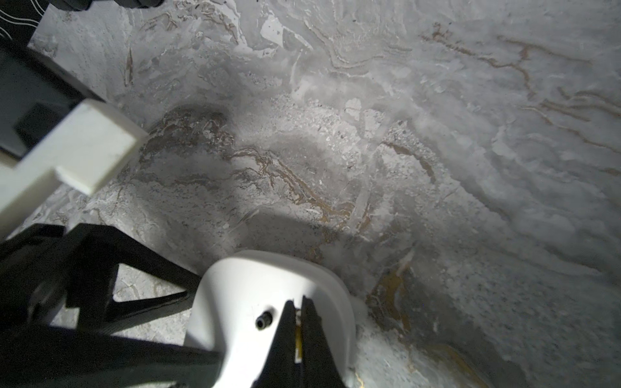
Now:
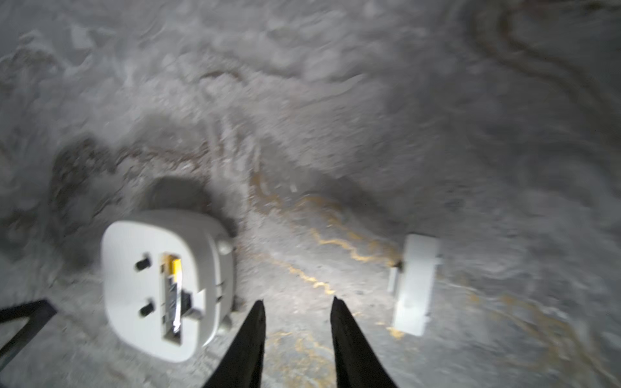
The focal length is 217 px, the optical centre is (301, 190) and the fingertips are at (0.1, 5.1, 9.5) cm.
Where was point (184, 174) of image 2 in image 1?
[305, 216]
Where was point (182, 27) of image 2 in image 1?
[388, 87]
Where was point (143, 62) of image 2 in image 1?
[325, 89]
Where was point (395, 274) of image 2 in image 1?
out of view
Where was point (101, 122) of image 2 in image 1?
[244, 109]
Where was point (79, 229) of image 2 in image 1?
[153, 183]
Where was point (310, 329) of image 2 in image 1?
out of view
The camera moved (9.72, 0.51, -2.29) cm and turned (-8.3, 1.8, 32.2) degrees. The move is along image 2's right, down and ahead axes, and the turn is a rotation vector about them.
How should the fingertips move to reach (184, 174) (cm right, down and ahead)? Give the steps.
Match in image 1: (305, 216)
Lens distortion: small
Corrected for the turn = (305, 216) rotated by (8.3, -1.8, -32.2) degrees = (303, 182)
Disparity in x = 303 - 184 = 119 px
Pixels from centre = 303 - 301 = 2 px
Depth = (focal length * move right - pixels from centre * move ahead) / disparity = (217 * 9.72 - 2 * (-2.29)) / 119 = (2109.24 - (-4.58)) / 119 = 2113.82 / 119 = 17.8 cm
Right of the camera = (x - centre x) * depth / focal length = (184 - 301) * 17.8 / 217 = -9.6 cm
Down from the camera = (y - centre y) * depth / focal length = (174 - 190) * 17.8 / 217 = -1.3 cm
From the fingertips = (right, down, depth) - fingertips = (-9.6, -1.3, 17.8) - (0.1, 5.1, 9.5) = (-9.7, -6.4, 8.3) cm
If I closed now, would that point be between the fingertips? no
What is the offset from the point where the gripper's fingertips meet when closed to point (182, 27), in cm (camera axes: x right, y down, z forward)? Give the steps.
Match in image 1: (388, 87)
Lens distortion: small
Corrected for the turn = (388, 87) rotated by (8.3, -1.8, -32.2) degrees = (305, 15)
Disparity in x = 305 - 182 = 123 px
Pixels from centre = 305 - 301 = 4 px
Depth = (focal length * move right - pixels from centre * move ahead) / disparity = (217 * 9.72 - 4 * (-2.29)) / 123 = (2109.24 - (-9.16)) / 123 = 2118.4 / 123 = 17.2 cm
Right of the camera: about -9.4 cm
Down from the camera: about -12.0 cm
From the fingertips = (right, down, depth) - fingertips = (-9.4, -12.0, 17.2) - (0.1, 5.1, 9.5) = (-9.5, -17.1, 7.7) cm
If I closed now, would that point be between the fingertips? no
